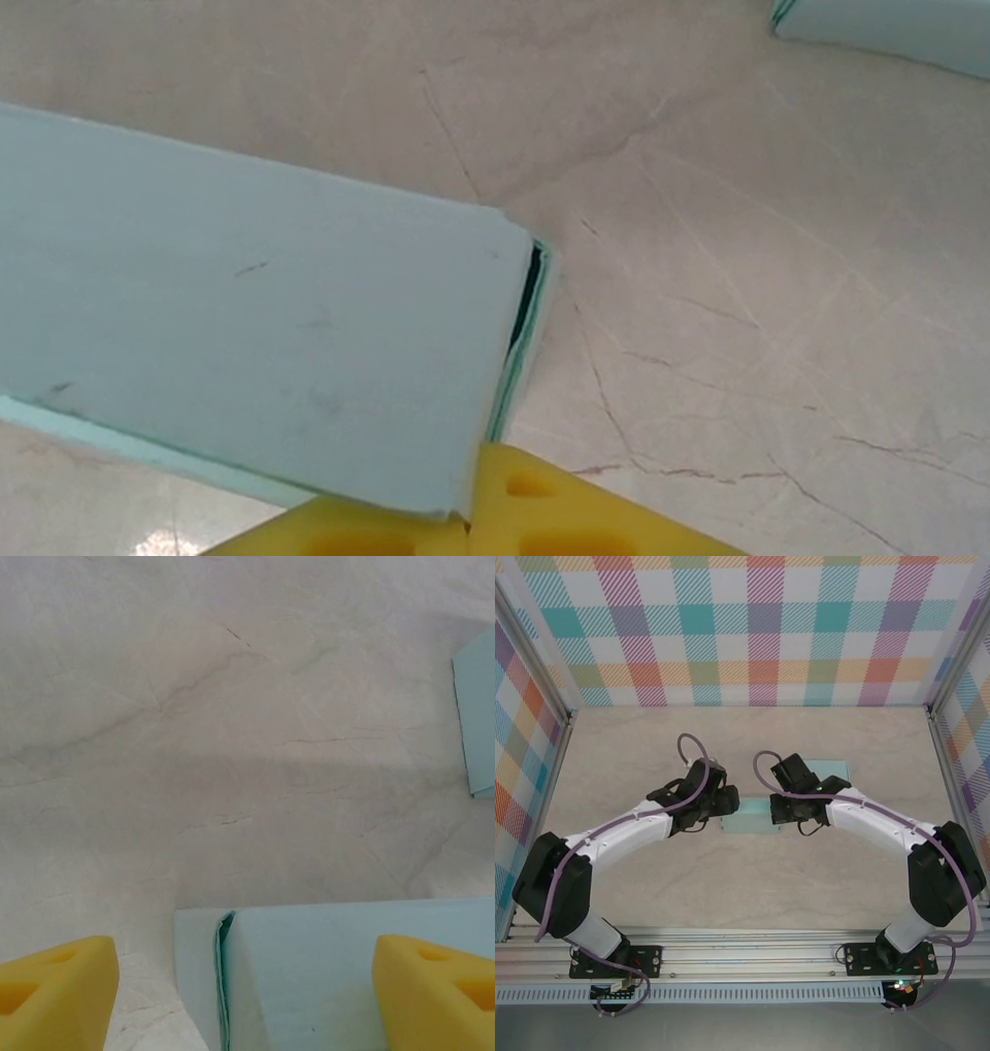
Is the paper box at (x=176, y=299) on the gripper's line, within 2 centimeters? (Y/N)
N

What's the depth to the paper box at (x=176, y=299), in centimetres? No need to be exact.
roughly 9 centimeters

